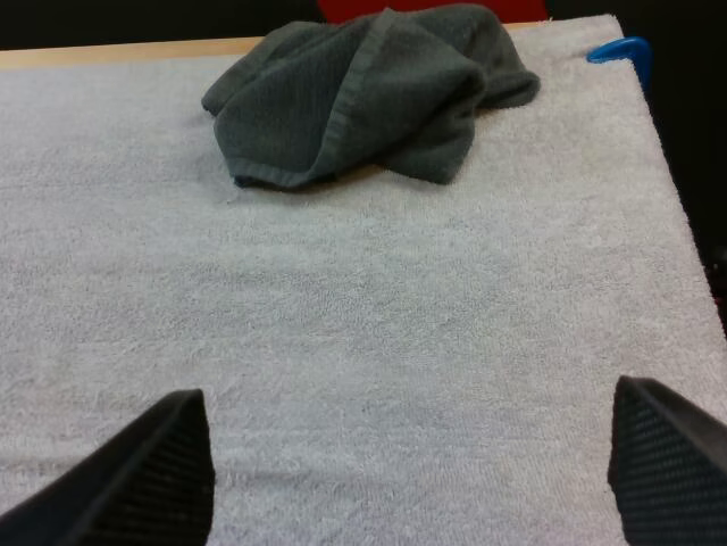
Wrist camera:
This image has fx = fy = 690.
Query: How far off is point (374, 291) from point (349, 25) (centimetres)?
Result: 23.7
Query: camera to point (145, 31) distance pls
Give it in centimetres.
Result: 87.2
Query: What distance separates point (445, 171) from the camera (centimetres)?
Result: 51.6
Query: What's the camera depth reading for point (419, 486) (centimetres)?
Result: 34.7
